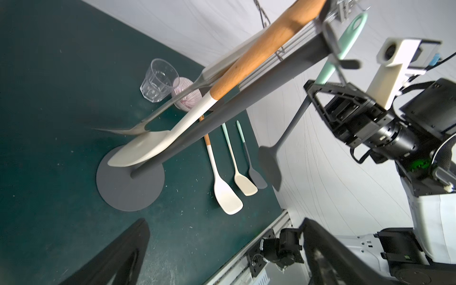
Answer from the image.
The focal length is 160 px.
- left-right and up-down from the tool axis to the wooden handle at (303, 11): Right: 2.2in / up: 4.4in.
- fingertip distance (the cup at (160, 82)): 15.8in.
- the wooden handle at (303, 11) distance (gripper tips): 5.8in.
